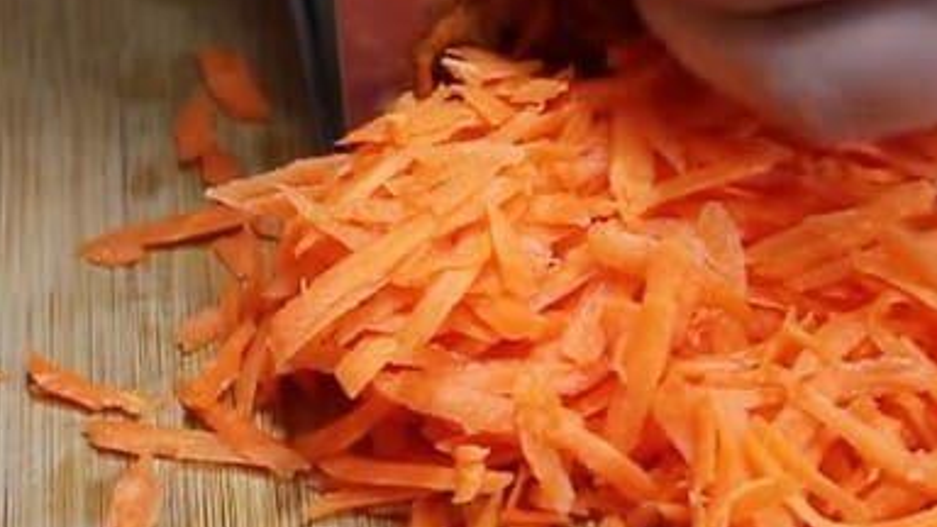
estimated 3D distance, point (x=201, y=391) to the loose carrot shred at (x=162, y=442):
1.1 cm
3D distance between point (x=245, y=350) and point (x=157, y=391):
1.5 cm
depth to the loose carrot shred at (x=162, y=442):
59.7 cm
depth of point (x=201, y=391):
60.3 cm
